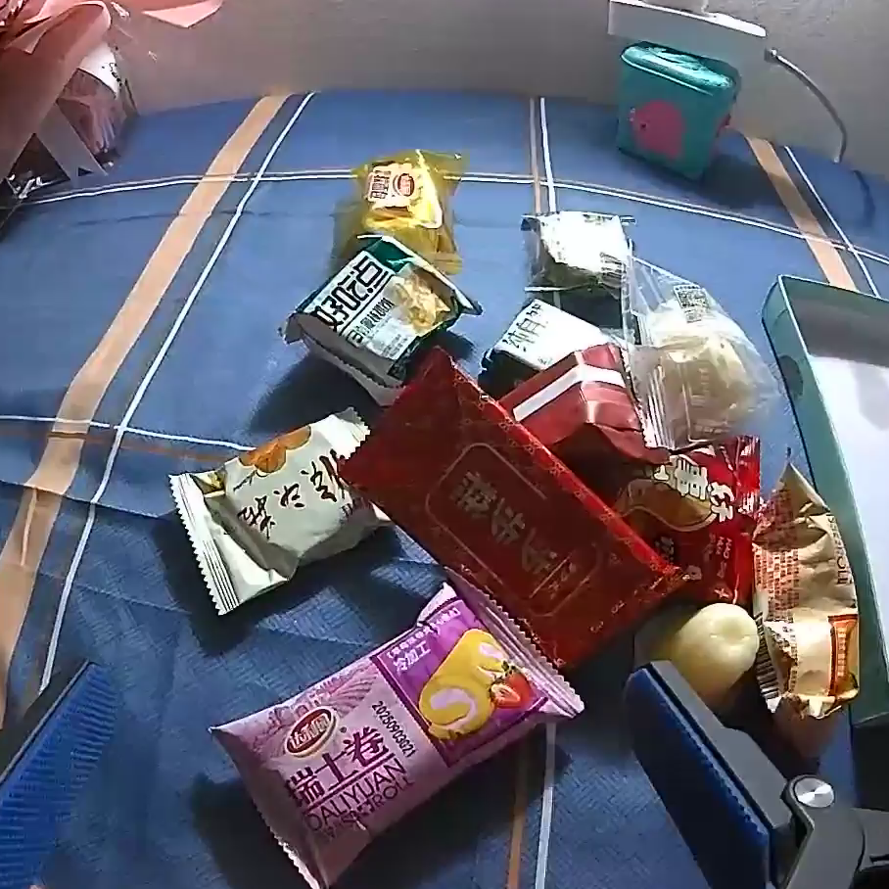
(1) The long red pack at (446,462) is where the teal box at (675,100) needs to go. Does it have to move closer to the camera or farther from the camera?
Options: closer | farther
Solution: closer
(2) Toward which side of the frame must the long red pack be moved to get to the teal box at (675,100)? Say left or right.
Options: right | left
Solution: right
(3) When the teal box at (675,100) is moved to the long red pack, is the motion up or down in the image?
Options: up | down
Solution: down
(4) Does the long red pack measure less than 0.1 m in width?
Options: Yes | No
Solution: Yes
